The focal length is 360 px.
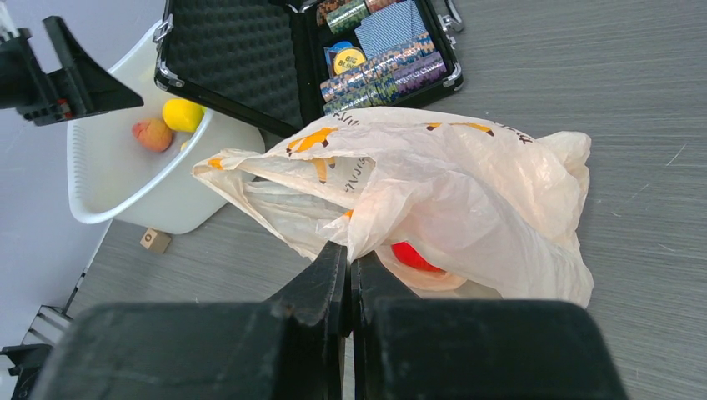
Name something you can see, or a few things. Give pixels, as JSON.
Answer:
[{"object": "plastic bag", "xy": [468, 192]}]

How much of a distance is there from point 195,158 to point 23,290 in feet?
1.714

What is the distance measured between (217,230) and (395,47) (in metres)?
0.389

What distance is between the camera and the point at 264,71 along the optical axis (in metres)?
0.515

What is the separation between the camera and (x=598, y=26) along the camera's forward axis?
1.414 feet

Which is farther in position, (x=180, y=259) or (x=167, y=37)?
(x=180, y=259)

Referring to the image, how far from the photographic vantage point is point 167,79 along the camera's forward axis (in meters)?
0.380

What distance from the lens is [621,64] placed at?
0.402 m

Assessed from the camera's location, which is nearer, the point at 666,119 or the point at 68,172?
the point at 666,119

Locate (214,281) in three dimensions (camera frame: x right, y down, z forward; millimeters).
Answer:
(-211, 120, 538)

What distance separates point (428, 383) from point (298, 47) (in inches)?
25.15

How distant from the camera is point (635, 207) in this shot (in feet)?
1.130

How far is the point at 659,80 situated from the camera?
1.243ft

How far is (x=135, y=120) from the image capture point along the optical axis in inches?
27.57

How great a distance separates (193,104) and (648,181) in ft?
2.238

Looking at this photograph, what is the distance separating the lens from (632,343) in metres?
0.308

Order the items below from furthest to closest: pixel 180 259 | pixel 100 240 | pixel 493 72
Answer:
1. pixel 100 240
2. pixel 180 259
3. pixel 493 72

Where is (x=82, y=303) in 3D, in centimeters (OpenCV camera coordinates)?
(-50.5, 18.9, 65.8)
